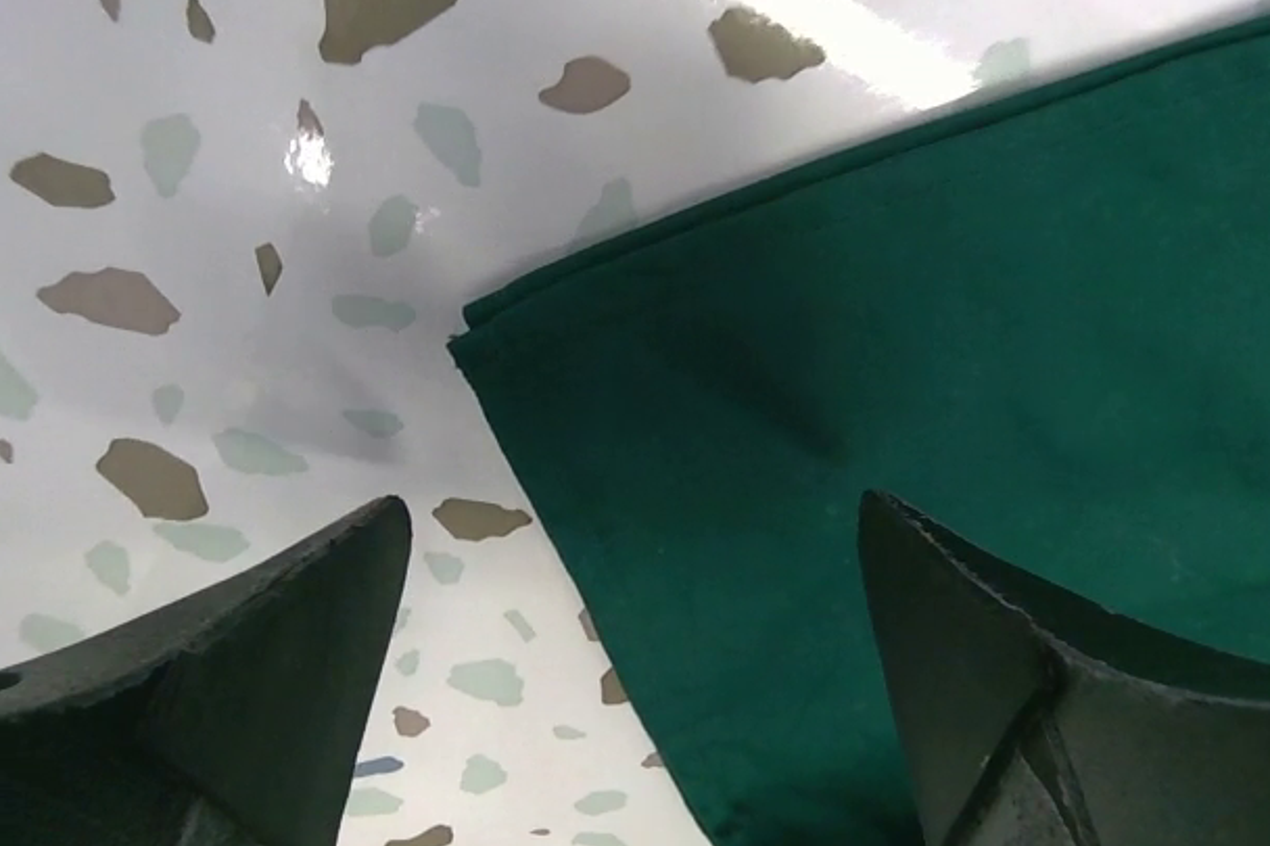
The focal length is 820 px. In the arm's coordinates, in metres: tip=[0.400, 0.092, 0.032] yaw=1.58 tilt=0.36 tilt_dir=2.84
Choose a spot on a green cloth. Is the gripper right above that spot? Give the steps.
Green cloth: at (1035, 312)
Spot straight below the gripper: (628, 453)
Gap right in the picture: about 0.080 m
Gap up in the picture: about 0.027 m
Picture right, in the arm's axes = (cos(yaw), sin(yaw)) = (cos(1.58), sin(1.58)) = (-0.009, 1.000)
Picture up, in the arm's axes = (-sin(yaw), cos(yaw)) = (-1.000, -0.009)
Move = gap right * picture right + gap up * picture up = 0.080 * (-0.009, 1.000) + 0.027 * (-1.000, -0.009) = (-0.028, 0.080) m
Goal = tip + move = (0.400, 0.092) + (-0.028, 0.080) = (0.372, 0.172) m
Distance to move = sqrt((-0.028)^2 + 0.080^2) = 0.085 m
Lined up (within 0.02 m)? 0.085 >= 0.02, so no
